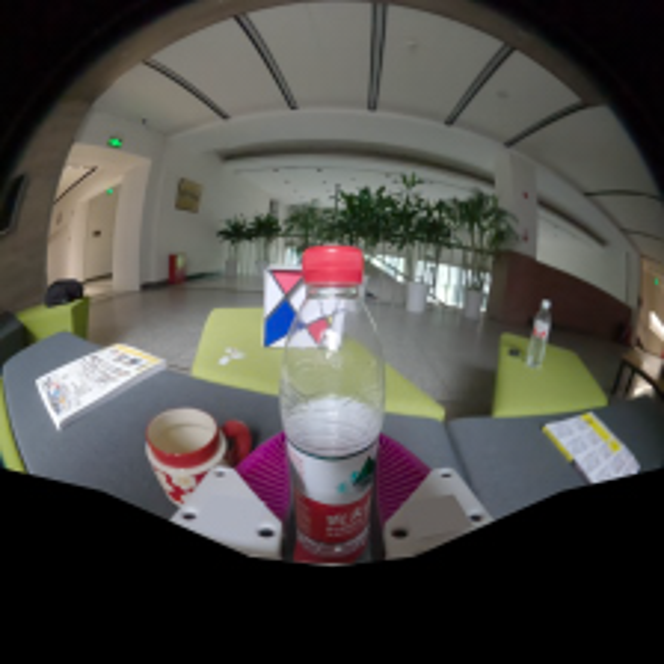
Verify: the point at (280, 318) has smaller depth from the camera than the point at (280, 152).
Yep.

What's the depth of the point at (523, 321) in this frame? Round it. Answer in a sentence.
In this image, the depth of the point at (523, 321) is roughly 3.6 m.

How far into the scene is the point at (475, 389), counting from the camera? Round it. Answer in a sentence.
In camera coordinates, the point at (475, 389) has a depth of 1.4 m.

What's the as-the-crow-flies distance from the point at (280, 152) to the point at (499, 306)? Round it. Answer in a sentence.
The segment joining the point at (280, 152) and the point at (499, 306) has a length of 5.5 m.

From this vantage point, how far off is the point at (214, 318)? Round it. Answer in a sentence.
From the lens, the point at (214, 318) is about 0.9 m away.

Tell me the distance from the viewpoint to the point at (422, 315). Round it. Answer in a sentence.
From the lens, the point at (422, 315) is about 3.4 m away.

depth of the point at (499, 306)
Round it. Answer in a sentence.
The point at (499, 306) appears at a camera distance of 3.6 m.

